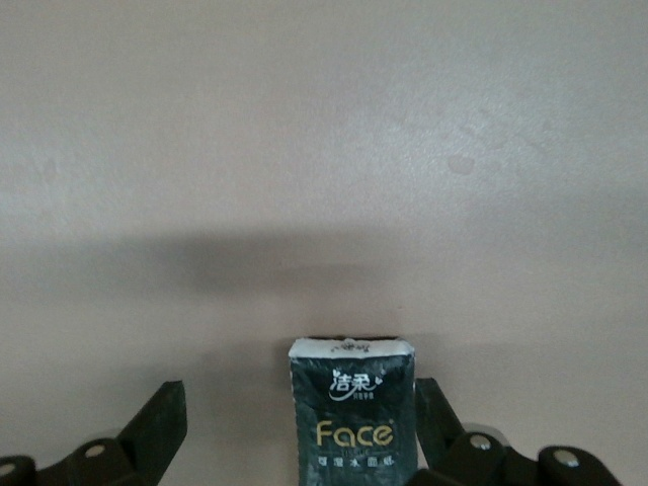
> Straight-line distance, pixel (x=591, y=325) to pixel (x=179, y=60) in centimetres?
21.3 cm.
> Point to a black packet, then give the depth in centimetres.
(x=351, y=415), 16.0 cm
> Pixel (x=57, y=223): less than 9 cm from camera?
Nope.
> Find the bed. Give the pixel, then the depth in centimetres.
I don't see the bed anywhere in the frame.
